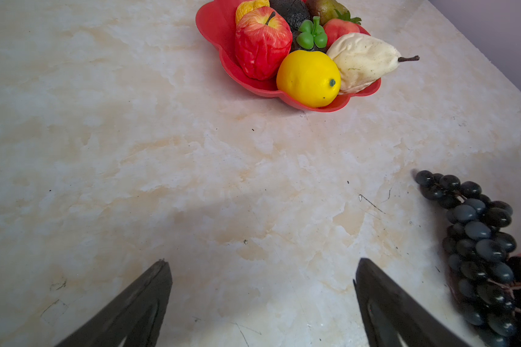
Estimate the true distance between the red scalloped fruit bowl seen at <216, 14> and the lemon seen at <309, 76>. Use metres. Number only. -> 0.154
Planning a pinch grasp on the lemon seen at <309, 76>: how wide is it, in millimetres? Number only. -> 70
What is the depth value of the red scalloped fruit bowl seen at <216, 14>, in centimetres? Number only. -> 26.6
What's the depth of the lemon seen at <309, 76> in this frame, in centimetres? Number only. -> 21.4
